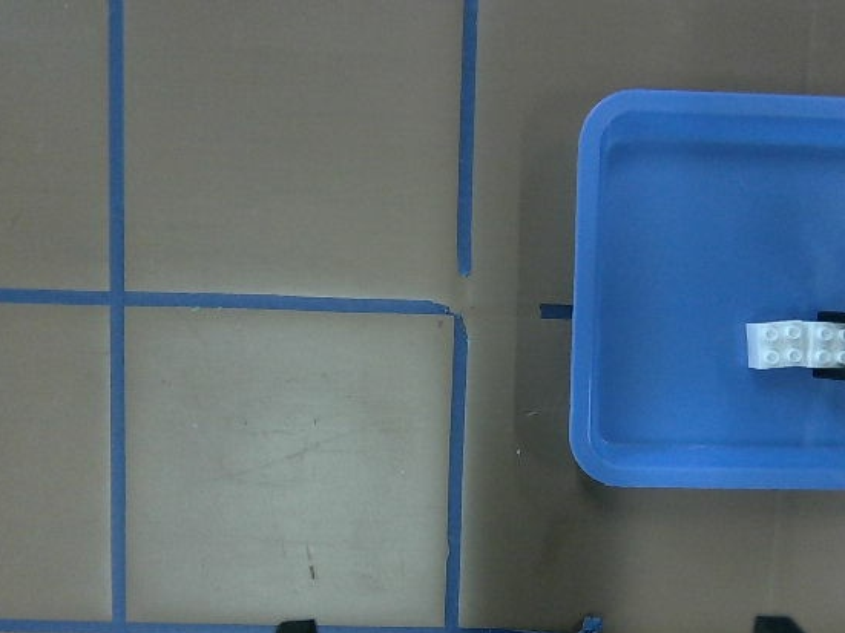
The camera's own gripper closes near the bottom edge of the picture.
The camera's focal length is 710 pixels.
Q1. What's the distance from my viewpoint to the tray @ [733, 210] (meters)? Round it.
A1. 0.51m

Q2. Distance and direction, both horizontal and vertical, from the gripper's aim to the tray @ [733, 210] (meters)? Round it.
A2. right by 0.16m / up by 0.13m

